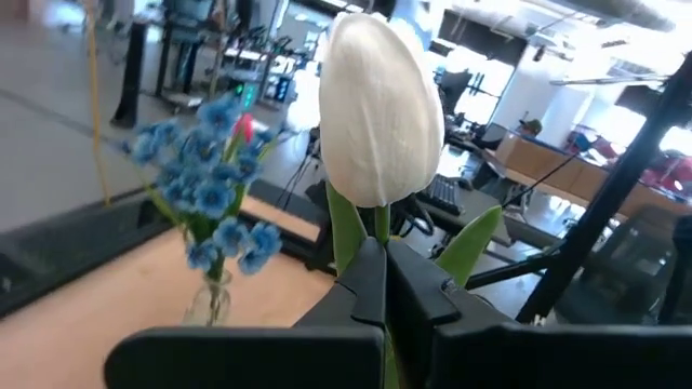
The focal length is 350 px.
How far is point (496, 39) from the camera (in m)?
4.916
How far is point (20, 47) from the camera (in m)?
4.170
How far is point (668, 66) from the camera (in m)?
4.235
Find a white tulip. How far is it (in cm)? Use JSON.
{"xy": [381, 108], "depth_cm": 9.7}
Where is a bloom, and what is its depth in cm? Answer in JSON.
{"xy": [231, 236], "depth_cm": 31.5}
